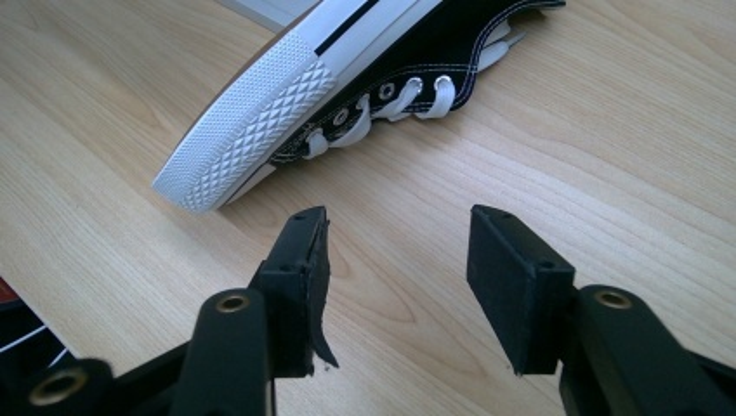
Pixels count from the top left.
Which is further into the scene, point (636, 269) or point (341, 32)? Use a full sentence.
From the camera's viewpoint, the farther of point (636, 269) and point (341, 32) is point (636, 269).
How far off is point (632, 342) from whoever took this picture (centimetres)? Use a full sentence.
Looking through the camera, point (632, 342) is about 6 centimetres away.
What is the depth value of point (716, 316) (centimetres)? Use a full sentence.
The camera is separated from point (716, 316) by 17 centimetres.
